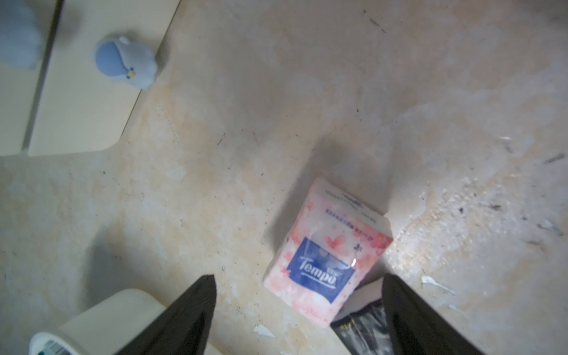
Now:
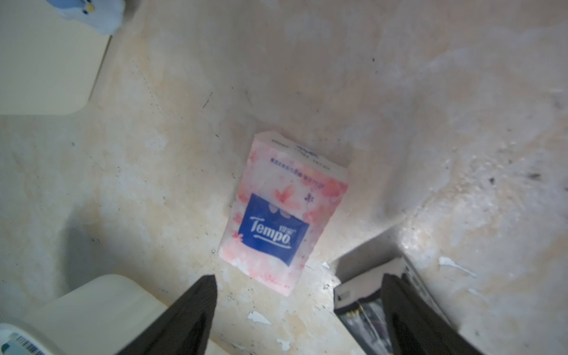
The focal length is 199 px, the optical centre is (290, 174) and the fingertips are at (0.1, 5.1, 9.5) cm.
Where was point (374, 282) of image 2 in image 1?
[364, 298]
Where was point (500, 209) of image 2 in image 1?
[470, 234]
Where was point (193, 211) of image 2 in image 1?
[206, 232]
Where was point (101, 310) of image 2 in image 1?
[124, 322]
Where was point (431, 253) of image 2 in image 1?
[415, 273]
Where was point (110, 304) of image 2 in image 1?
[131, 316]
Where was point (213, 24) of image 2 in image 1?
[227, 79]
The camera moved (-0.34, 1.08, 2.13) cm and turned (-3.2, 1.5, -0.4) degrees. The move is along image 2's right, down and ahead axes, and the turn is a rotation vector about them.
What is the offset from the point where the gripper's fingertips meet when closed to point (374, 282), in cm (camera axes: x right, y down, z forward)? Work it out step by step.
Same point in image 1: (364, 298)
Lens distortion: small
With the camera's turn undone = (364, 298) rotated by (3.2, -1.5, 0.4) degrees = (355, 283)
Shift in x = 355 - 374 = -19 px
Pixels from centre = 355 - 290 = 65 px
Depth = (focal length * move right - pixels from centre * move ahead) / shift = (199 * (-0.34) - 65 * 2.13) / (-19) = (-67.66 - 138.45) / (-19) = -206.11 / (-19) = 10.8 cm
Right of the camera ≈ 4.5 cm
Down from the camera ≈ 5.5 cm
Offset = (right, down, depth) - fingertips = (4.5, 5.5, 10.8) - (0.1, 5.1, 9.5) = (4.4, 0.4, 1.3) cm
Would closing now pinch that exact spot? maybe
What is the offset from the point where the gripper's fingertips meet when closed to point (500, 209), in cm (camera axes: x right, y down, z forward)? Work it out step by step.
Same point in image 1: (470, 234)
Lens distortion: small
With the camera's turn undone = (470, 234) rotated by (3.2, -1.5, 0.4) degrees = (458, 222)
Shift in x = 458 - 500 = -42 px
Pixels from centre = 458 - 290 = 168 px
Depth = (focal length * move right - pixels from centre * move ahead) / shift = (199 * (-0.34) - 168 * 2.13) / (-42) = (-67.66 - 357.84) / (-42) = -425.5 / (-42) = 10.1 cm
Right of the camera = (x - centre x) * depth / focal length = (500 - 290) * 10.1 / 199 = 10.7 cm
Down from the camera = (y - centre y) * depth / focal length = (209 - 174) * 10.1 / 199 = 1.8 cm
Offset = (right, down, depth) - fingertips = (10.7, 1.8, 10.1) - (0.1, 5.1, 9.5) = (10.6, -3.3, 0.6) cm
Would closing now pinch that exact spot? no
